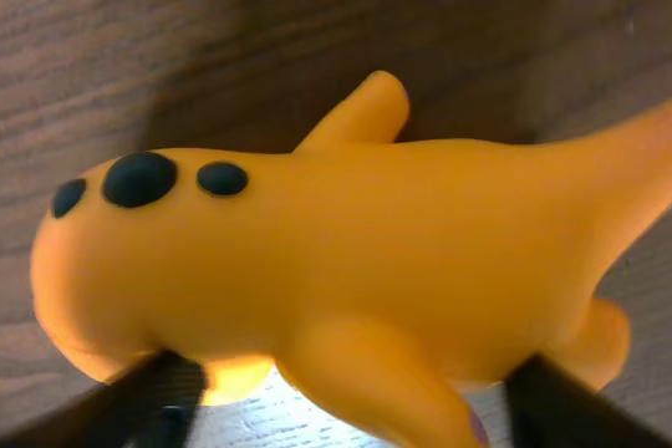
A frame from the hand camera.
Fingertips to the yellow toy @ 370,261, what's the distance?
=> Measured at the fingertips, my distance to the yellow toy @ 370,261 is 0.03 m.
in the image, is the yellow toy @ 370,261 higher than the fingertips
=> Yes.
